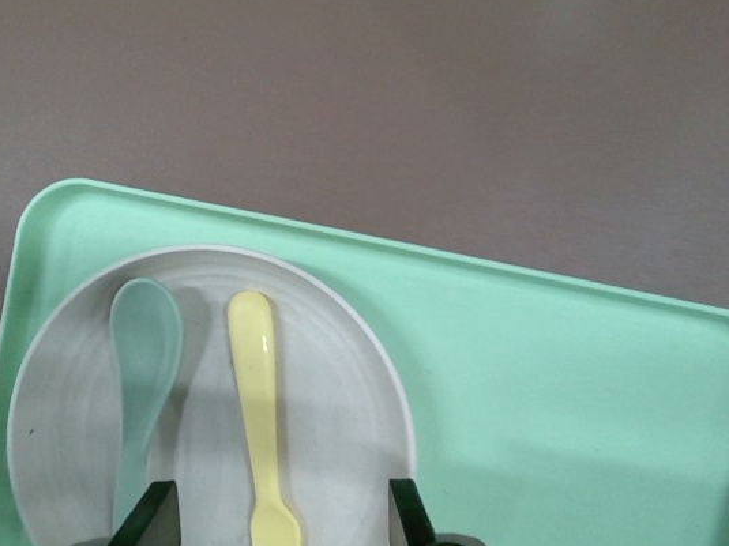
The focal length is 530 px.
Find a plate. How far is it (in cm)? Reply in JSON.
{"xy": [346, 439], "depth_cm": 26.4}
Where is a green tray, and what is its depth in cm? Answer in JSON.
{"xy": [582, 407], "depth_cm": 25.2}
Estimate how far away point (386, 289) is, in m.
0.262
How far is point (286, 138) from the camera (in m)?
0.267
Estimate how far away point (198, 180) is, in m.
0.273
